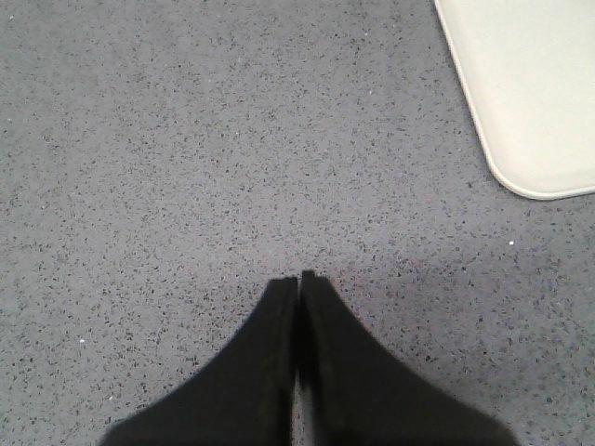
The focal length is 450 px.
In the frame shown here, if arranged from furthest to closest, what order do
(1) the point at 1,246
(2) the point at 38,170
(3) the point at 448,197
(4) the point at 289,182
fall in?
(2) the point at 38,170, (1) the point at 1,246, (4) the point at 289,182, (3) the point at 448,197

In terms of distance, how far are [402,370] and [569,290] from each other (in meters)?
0.26

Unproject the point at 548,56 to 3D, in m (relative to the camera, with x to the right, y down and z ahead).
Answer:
(0.191, -0.111, 0.350)

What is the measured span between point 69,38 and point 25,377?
12.59 inches

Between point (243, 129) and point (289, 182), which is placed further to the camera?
point (243, 129)

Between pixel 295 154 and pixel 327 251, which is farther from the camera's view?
pixel 295 154

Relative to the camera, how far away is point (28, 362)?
32.9 centimetres

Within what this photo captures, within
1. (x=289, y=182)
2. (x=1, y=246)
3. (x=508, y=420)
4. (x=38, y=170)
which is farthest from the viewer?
(x=38, y=170)

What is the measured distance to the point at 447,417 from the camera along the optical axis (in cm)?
6.3

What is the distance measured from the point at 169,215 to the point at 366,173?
0.16m

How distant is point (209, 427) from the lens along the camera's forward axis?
0.200ft

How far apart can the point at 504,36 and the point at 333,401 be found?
37.2 centimetres

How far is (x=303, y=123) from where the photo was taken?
0.37 metres

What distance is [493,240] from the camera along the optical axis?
0.30 meters

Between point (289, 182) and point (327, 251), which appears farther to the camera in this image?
point (289, 182)

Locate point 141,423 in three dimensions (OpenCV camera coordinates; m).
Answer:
(-0.021, 0.030, 0.062)

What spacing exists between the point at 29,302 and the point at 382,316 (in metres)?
0.26

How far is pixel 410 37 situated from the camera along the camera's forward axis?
38.3cm

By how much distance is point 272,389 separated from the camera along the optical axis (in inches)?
2.78

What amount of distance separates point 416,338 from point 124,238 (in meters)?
0.23

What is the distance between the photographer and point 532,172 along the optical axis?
315mm

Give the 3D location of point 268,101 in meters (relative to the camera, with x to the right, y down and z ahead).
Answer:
(-0.025, -0.085, 0.383)

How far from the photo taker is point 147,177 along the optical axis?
374 mm
